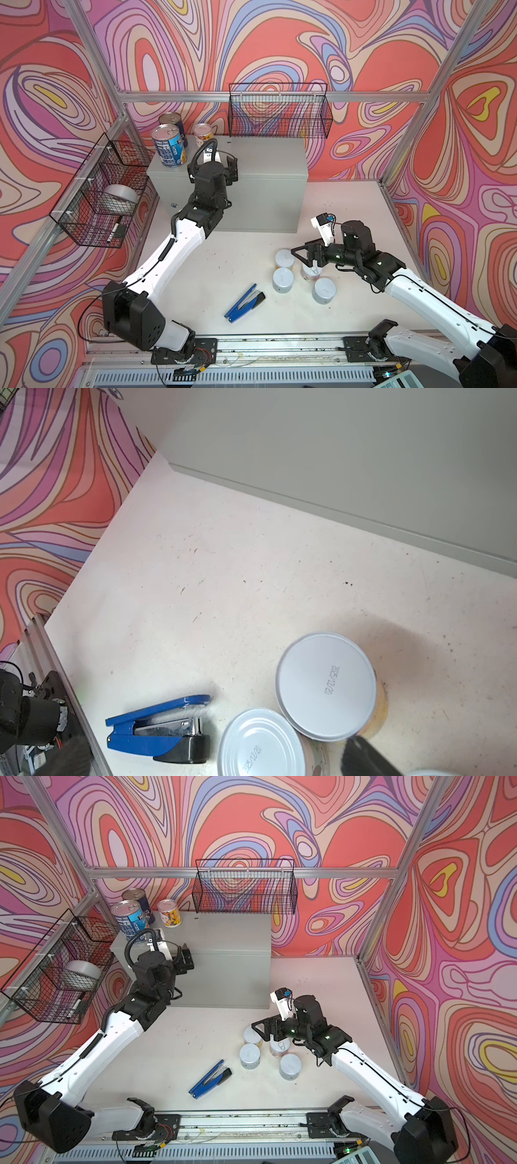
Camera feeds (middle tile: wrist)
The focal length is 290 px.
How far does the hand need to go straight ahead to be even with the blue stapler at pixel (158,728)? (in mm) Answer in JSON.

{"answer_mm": 170}

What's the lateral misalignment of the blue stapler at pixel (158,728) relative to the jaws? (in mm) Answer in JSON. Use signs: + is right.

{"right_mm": -62}

